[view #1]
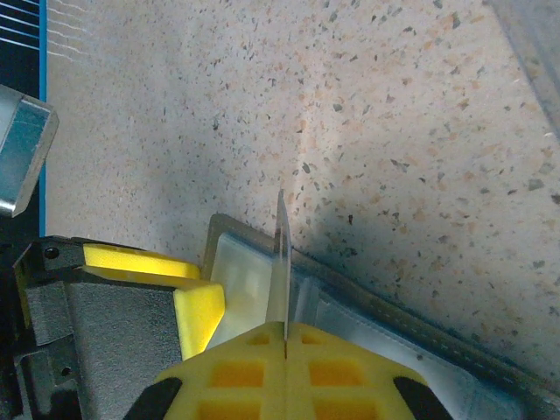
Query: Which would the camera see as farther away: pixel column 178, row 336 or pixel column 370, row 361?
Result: pixel column 178, row 336
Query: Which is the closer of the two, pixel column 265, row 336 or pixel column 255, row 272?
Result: pixel column 265, row 336
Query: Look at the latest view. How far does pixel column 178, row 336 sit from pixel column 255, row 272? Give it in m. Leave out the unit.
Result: 0.046
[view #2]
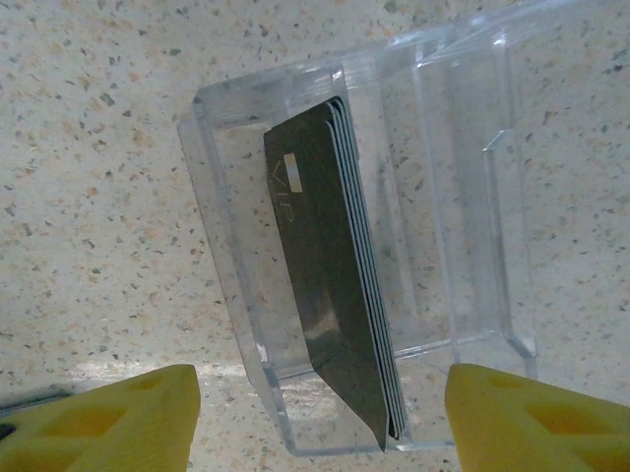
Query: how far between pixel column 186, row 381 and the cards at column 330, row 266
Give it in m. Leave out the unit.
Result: 0.044
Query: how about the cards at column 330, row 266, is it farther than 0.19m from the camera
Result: no
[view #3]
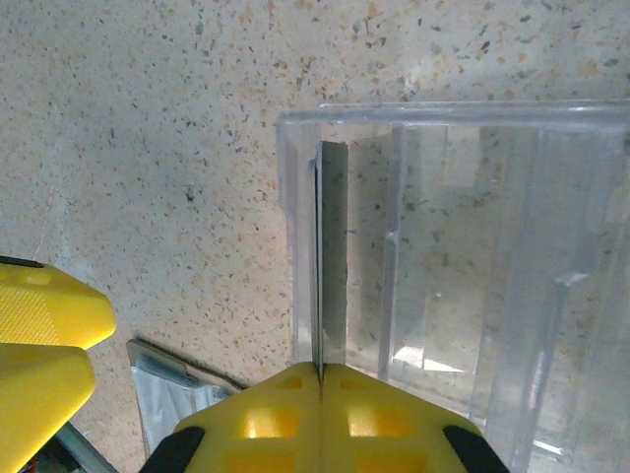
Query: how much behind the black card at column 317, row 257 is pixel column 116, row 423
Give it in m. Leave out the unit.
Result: 0.214
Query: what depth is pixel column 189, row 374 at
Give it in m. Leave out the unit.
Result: 0.223
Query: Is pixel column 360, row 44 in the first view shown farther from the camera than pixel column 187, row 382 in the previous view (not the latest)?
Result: yes
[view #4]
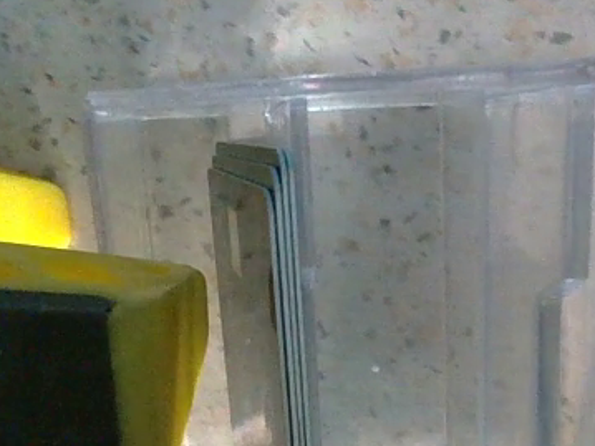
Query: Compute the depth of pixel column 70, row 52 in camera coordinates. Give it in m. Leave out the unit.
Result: 0.145
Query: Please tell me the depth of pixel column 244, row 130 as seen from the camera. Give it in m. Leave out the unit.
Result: 0.138
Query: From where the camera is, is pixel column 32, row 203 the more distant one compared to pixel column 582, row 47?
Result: yes
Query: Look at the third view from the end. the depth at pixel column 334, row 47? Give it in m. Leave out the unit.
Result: 0.130
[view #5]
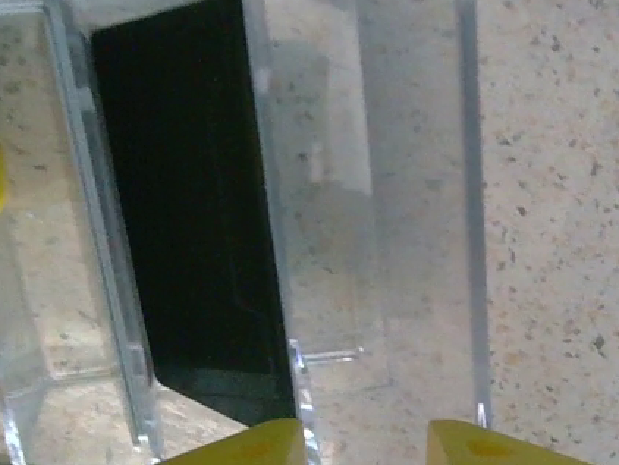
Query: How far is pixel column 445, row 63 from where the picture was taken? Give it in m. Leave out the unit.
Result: 0.149
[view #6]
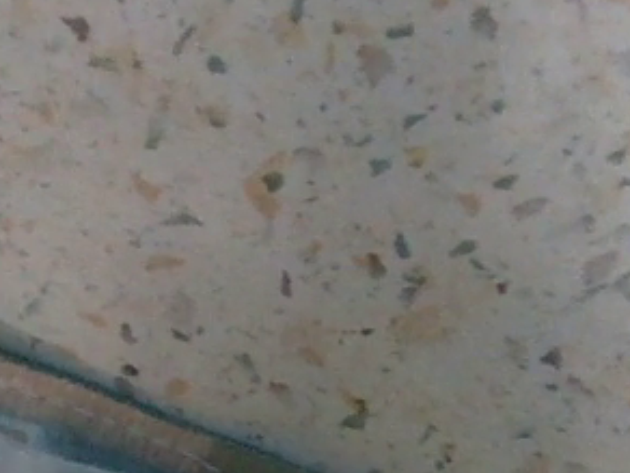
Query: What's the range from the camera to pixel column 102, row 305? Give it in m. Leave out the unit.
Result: 0.086
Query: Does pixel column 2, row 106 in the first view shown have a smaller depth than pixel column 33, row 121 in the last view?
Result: no
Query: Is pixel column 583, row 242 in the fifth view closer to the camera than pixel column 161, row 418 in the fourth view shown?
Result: no
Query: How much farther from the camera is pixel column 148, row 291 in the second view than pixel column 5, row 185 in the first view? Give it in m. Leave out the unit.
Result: 0.029
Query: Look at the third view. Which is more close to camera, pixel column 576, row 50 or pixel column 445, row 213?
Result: pixel column 576, row 50
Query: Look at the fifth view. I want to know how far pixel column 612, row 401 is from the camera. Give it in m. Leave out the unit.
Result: 0.171
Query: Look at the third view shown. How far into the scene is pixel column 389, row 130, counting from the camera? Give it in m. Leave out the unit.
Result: 0.126
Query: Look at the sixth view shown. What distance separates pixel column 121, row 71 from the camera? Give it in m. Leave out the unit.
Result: 0.081
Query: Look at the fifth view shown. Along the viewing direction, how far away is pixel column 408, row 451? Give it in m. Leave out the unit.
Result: 0.178
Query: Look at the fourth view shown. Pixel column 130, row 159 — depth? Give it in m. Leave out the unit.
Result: 0.146
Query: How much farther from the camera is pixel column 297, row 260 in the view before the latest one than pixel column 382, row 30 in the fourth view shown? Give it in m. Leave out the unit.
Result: 0.037
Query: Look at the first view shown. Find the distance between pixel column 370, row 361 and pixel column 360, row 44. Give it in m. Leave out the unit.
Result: 0.105
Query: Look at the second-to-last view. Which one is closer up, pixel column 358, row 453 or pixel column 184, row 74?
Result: pixel column 184, row 74
